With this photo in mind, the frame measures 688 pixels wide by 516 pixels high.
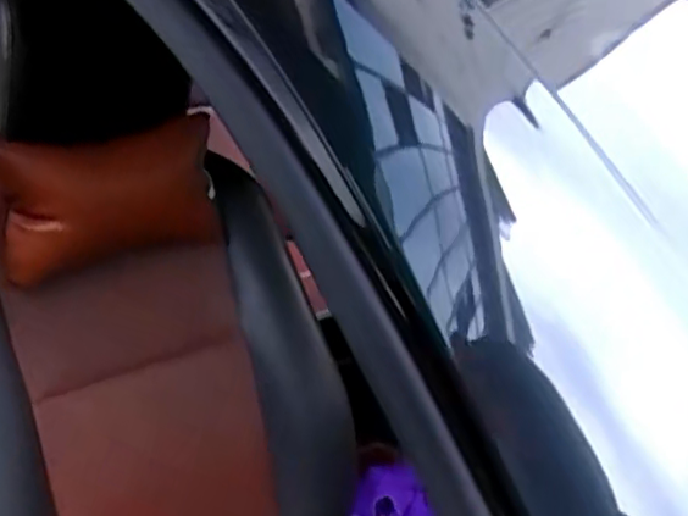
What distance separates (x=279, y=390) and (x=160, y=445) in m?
0.236

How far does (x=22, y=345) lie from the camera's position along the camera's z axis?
81.9 centimetres

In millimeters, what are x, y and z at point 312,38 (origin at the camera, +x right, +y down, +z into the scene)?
(-12, -87, 321)

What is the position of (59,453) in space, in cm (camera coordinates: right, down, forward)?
(-33.5, 23.0, 92.3)

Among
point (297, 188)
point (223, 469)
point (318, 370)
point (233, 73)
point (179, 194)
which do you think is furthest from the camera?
point (318, 370)

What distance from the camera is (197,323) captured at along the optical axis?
892mm

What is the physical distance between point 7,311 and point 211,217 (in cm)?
26.7

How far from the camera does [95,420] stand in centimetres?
92.7

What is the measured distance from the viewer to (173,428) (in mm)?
946

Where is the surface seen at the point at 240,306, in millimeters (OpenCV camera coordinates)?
(-143, 67, 1097)

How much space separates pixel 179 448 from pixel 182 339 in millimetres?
159

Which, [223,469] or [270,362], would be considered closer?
[223,469]

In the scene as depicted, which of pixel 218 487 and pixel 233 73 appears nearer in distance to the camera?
pixel 233 73

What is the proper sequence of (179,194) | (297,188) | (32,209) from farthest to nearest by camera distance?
(179,194) > (32,209) > (297,188)

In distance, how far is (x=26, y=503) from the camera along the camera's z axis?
833 millimetres

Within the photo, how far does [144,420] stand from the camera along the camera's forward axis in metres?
0.933

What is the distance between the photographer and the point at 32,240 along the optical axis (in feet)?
2.603

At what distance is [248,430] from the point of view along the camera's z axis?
0.999 meters

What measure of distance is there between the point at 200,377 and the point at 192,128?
11.43 inches

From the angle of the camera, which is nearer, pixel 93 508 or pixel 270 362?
pixel 93 508

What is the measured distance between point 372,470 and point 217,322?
0.343 metres

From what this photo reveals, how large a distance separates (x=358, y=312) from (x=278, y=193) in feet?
0.198

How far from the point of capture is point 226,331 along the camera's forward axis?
96.5 cm
